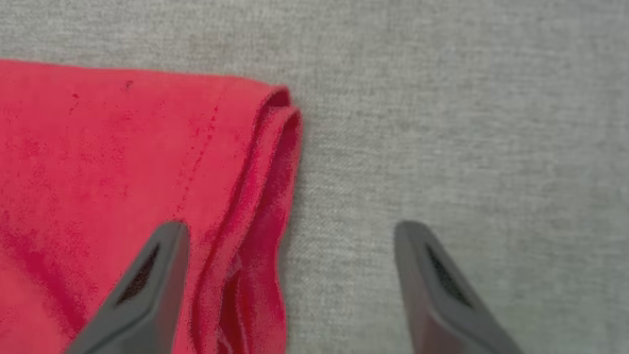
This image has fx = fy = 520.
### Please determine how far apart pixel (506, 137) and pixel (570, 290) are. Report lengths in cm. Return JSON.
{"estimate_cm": 4.2}

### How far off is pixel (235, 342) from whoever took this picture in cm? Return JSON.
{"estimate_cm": 13.3}

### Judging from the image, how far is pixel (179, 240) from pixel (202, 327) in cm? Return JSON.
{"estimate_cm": 3.9}

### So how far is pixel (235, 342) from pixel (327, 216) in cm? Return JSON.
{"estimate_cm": 4.1}

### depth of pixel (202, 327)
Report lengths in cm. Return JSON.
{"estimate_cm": 12.7}

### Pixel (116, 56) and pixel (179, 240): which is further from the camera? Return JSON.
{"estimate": "pixel (116, 56)"}

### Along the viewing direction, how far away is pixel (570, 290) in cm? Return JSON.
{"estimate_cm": 13.3}

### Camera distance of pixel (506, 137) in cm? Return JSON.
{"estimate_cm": 14.3}

